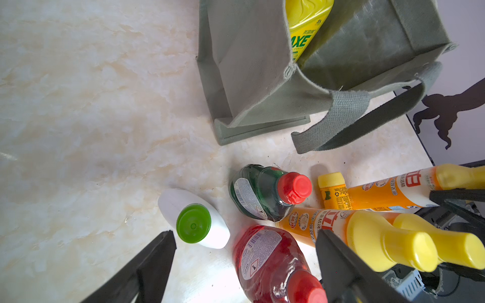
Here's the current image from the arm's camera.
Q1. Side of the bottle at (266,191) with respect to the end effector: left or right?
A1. right

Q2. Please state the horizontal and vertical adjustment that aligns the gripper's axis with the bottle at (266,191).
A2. 2.6 cm right, 4.4 cm down

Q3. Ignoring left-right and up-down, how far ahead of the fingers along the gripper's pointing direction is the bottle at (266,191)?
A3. around 9.0 cm

